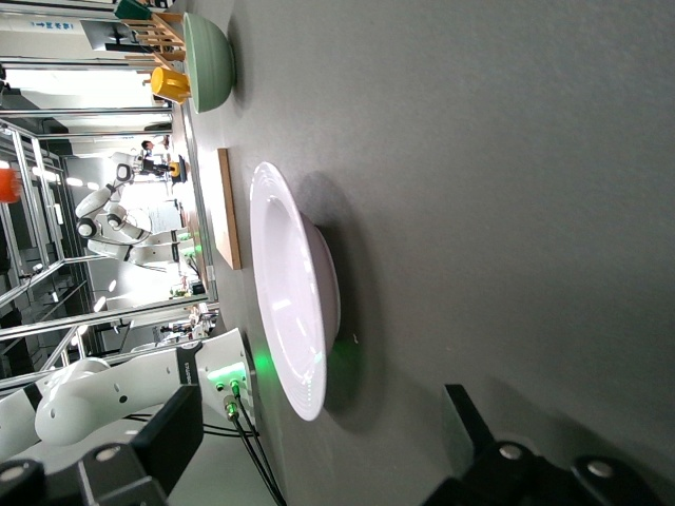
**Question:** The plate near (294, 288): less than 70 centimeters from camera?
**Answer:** yes

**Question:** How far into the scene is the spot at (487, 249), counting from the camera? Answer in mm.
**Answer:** roughly 158 millimeters

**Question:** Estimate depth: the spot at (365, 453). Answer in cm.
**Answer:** roughly 30.8 centimeters

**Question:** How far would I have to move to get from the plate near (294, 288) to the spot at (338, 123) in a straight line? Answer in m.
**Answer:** roughly 0.178 meters

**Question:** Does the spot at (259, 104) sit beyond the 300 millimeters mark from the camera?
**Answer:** yes

